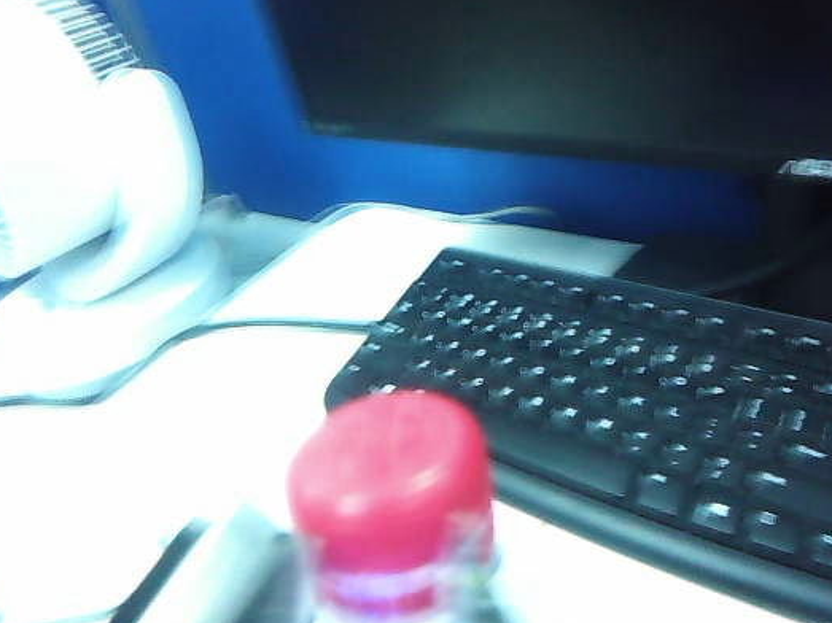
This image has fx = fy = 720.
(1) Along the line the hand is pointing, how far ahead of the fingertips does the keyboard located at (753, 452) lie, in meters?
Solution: Roughly 0.176 m.
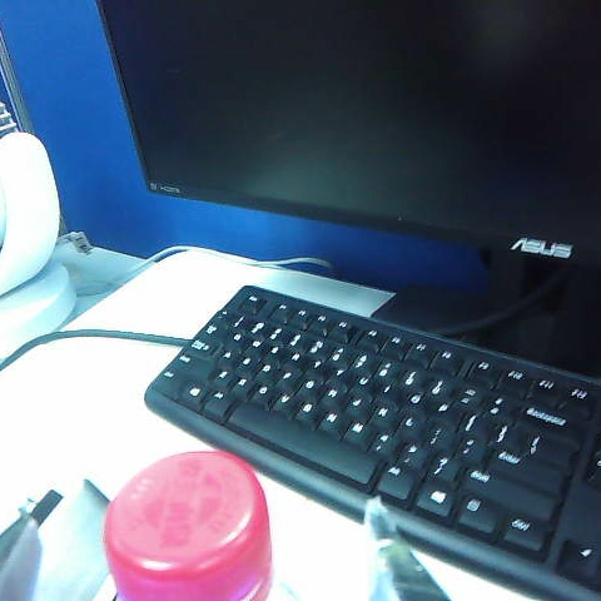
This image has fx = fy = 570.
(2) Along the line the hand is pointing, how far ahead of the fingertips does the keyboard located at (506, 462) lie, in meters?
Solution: Roughly 0.177 m.
